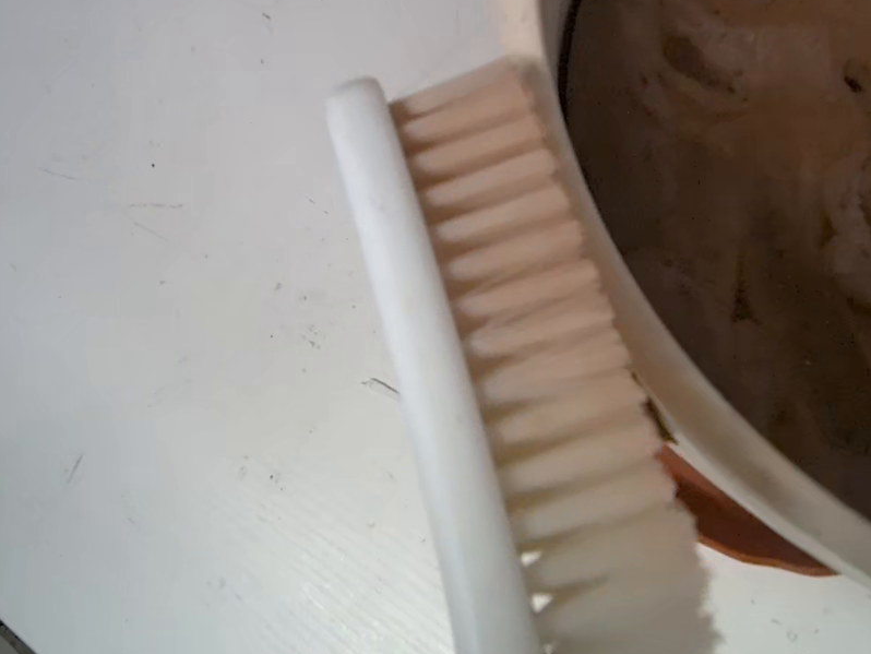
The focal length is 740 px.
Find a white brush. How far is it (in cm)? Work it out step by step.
Location: (559, 522)
Opposite edges: (419, 467), (651, 419)
Apparent size = √((651 - 419)² + (467 - 419)²) = 237 px
Actual size ≈ 3.0 cm
Depth = focal length · actual size / apparent size = 740 · 3.0 / 237 = 9.4 cm
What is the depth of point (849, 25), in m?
0.169
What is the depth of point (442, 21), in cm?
30.3
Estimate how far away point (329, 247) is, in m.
0.296
